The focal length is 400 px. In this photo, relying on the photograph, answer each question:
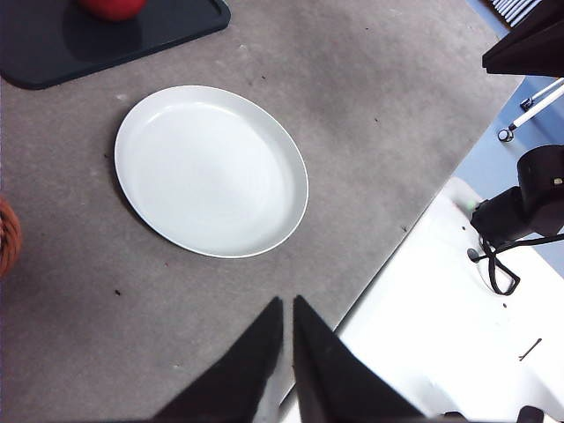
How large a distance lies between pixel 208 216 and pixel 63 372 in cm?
16.4

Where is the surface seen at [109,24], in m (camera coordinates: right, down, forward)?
(-0.183, -0.192, 0.412)

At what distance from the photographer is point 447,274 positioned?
48.2cm

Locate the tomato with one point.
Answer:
(113,8)

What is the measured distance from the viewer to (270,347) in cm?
9.0

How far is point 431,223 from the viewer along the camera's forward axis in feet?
1.68

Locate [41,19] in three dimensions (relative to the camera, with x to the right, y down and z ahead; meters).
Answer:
(-0.233, -0.182, 0.379)

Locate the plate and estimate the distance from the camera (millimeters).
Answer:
[212,170], 395 millimeters

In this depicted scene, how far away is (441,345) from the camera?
43.0 cm

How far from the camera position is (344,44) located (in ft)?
1.95

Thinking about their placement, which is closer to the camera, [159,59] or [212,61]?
[159,59]

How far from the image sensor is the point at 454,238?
518mm

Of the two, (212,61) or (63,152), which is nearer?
(63,152)

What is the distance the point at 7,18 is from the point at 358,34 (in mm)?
460

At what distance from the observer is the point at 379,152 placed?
527 millimetres

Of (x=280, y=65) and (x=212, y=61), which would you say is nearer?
(x=212, y=61)

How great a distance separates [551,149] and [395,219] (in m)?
0.21

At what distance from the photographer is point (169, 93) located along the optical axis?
1.297 feet

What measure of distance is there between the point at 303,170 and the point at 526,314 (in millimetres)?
344
